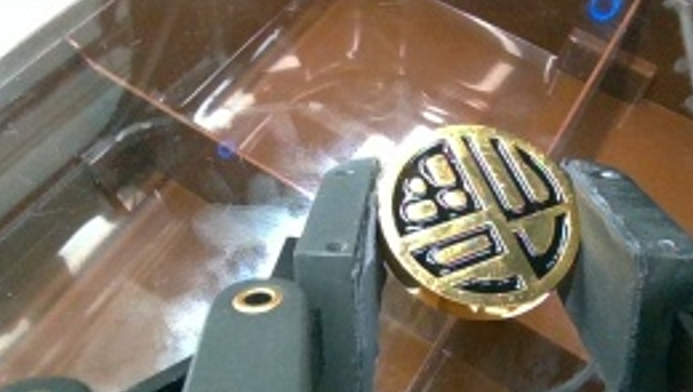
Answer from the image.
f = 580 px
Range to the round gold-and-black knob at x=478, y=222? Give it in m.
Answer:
Approx. 0.09 meters.
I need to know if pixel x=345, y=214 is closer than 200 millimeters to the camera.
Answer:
Yep.
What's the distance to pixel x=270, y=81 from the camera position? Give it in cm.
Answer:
Approx. 22 centimeters.
